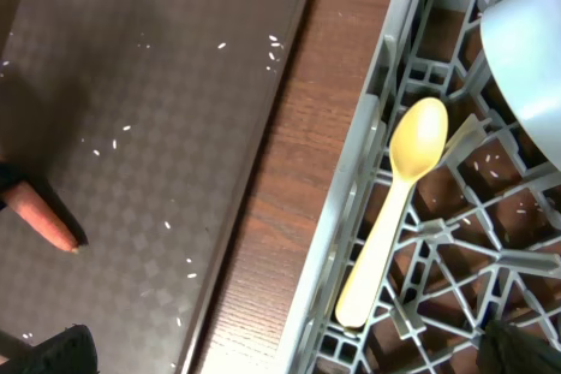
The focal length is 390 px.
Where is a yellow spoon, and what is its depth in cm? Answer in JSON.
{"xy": [418, 140], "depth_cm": 25.0}
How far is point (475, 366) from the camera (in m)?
0.260
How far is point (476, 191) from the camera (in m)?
0.268
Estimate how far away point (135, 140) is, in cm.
33.3
